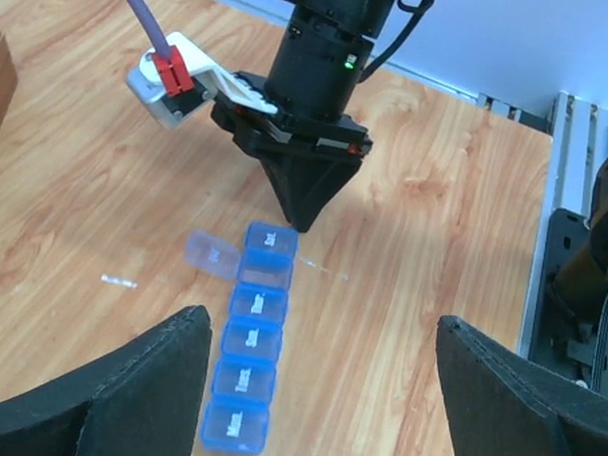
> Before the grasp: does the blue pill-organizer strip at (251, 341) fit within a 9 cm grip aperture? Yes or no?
yes
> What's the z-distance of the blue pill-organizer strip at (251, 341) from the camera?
I'd estimate 34.6 cm.
